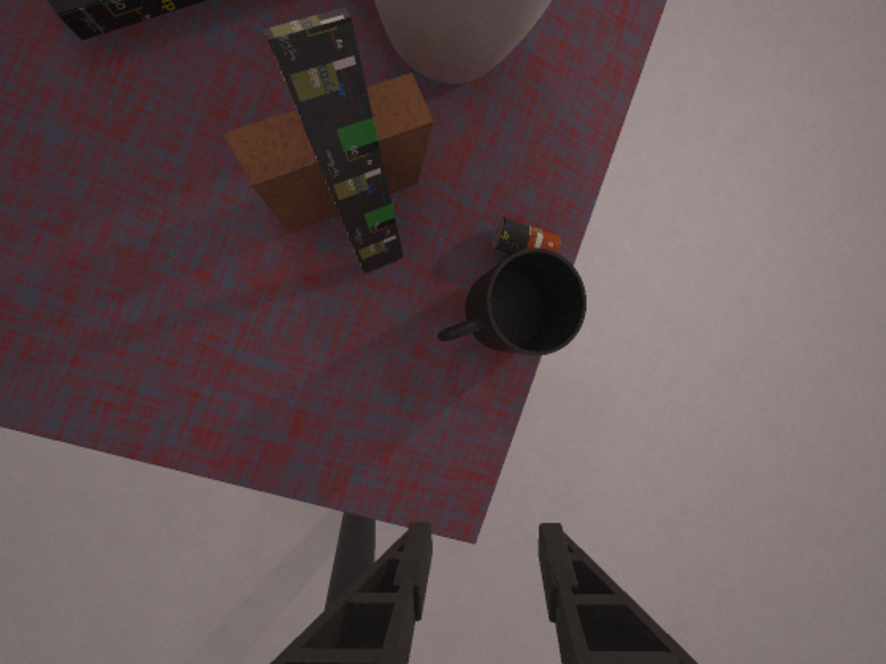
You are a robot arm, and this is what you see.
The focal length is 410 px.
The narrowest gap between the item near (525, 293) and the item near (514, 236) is 10 mm.
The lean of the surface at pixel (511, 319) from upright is 90°.
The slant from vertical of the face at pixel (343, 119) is 24°.
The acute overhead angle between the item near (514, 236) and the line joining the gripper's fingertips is 15°.
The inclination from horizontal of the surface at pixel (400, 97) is 0°.
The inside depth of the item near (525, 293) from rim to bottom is 83 mm.
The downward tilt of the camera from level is 81°.
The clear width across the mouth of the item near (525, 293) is 83 mm.
